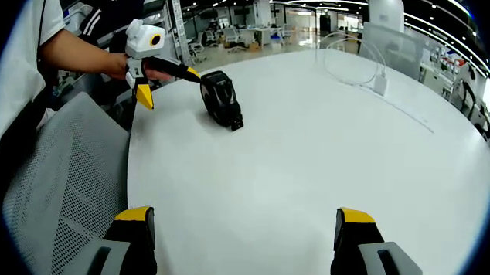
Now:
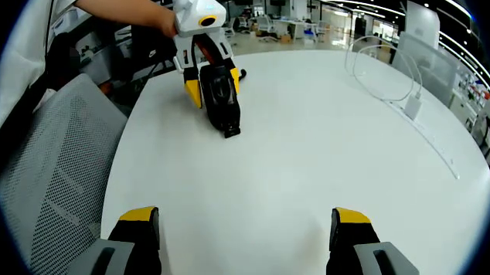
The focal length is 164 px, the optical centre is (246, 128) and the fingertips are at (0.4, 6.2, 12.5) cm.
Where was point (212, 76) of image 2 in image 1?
[215, 80]
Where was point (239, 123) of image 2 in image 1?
[241, 117]
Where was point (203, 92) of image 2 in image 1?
[207, 95]
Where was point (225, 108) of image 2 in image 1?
[228, 107]
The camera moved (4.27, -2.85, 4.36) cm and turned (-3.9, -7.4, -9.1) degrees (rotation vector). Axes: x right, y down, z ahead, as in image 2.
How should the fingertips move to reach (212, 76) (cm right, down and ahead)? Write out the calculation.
Same point in image 1: (215, 80)
Lens distortion: small
Without the rotation = (215, 80) rotated by (3.9, 7.4, 9.1) degrees = (245, 66)
Shift in x = 245 − 212 = 33 px
Pixels from centre = 245 − 246 = -1 px
Depth = (focal length × move right − pixels from centre × move ahead) / shift = (164 × 4.27 − (-1) × 4.36) / 33 = (700.28 − (-4.36)) / 33 = 704.64 / 33 = 21.4 cm
Right of the camera ≈ -4.5 cm
Down from the camera ≈ -7.2 cm
Offset = (right, down, depth) − fingertips = (-4.5, -7.2, 21.4) − (0.4, 6.2, 12.5) = (-4.9, -13.4, 8.9) cm
Between the fingers? no
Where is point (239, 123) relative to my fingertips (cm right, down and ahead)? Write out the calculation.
Same point in image 1: (241, 117)
Lens distortion: small
Without the rotation = (241, 117) rotated by (3.9, 7.4, 9.1) degrees = (265, 107)
Shift in x = 265 − 239 = 26 px
Pixels from centre = 265 − 246 = 19 px
Depth = (focal length × move right − pixels from centre × move ahead) / shift = (164 × 4.27 − 19 × 4.36) / 26 = (700.28 − 82.84) / 26 = 617.44 / 26 = 23.7 cm
Right of the camera = (x − centre x) × depth / focal length = (239 − 246) × 23.7 / 164 = -1.0 cm
Down from the camera = (y − centre y) × depth / focal length = (123 − 128) × 23.7 / 164 = -0.7 cm
Offset = (right, down, depth) − fingertips = (-1.0, -0.7, 23.7) − (0.4, 6.2, 12.5) = (-1.4, -6.9, 11.2) cm
Between the fingers? no
